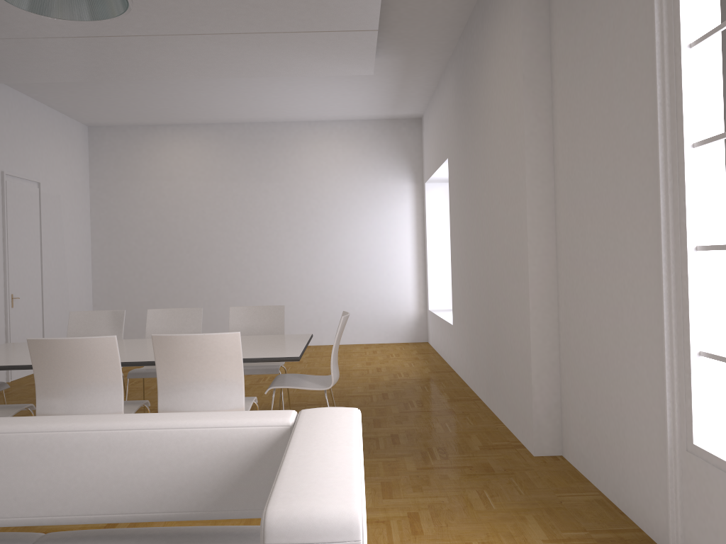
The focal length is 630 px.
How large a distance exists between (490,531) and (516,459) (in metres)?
1.11

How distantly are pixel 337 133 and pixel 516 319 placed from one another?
6.10m

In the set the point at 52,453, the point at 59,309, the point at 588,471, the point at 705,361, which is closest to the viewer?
the point at 52,453

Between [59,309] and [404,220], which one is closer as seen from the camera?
[59,309]

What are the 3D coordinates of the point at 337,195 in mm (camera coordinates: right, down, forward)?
(-403, -994, 9800)

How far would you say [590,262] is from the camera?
11.4 feet

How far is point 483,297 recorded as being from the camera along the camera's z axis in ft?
18.0

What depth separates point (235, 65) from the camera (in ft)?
21.0

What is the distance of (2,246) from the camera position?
23.9 feet

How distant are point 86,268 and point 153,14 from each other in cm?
555

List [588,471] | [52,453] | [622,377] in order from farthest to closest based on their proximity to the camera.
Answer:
1. [588,471]
2. [622,377]
3. [52,453]

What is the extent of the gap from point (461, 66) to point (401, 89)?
6.49 feet

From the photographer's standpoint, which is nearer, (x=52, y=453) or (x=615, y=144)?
(x=52, y=453)

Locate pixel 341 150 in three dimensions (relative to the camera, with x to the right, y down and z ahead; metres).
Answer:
(-0.34, -1.69, 9.80)

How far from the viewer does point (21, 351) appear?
439 cm

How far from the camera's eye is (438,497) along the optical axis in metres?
3.39

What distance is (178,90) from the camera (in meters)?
7.88

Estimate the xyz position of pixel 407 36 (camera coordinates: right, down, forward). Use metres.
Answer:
(0.44, -2.20, 6.22)

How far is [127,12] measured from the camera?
2.39 metres

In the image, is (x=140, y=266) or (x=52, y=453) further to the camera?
(x=140, y=266)

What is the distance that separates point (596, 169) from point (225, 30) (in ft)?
11.7

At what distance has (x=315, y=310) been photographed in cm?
978

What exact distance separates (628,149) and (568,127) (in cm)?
84
